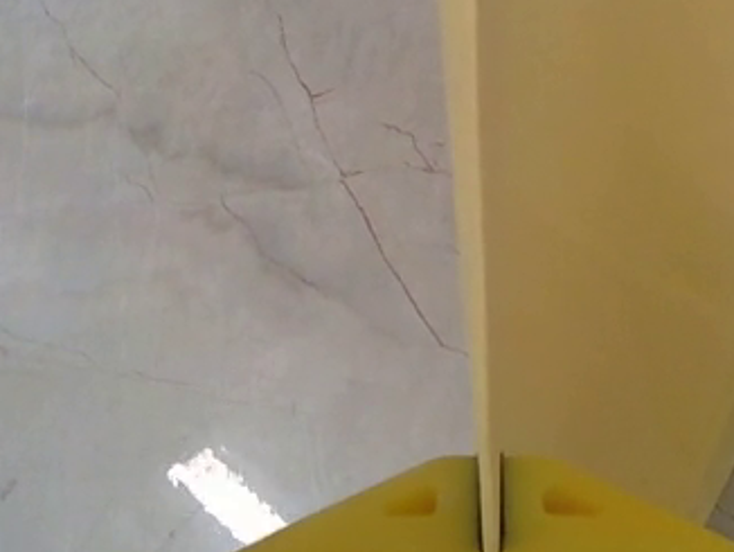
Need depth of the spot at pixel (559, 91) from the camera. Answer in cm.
12.1cm
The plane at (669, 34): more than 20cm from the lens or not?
no
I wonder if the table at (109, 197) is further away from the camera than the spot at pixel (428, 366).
yes
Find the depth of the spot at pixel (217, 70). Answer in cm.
15.0cm
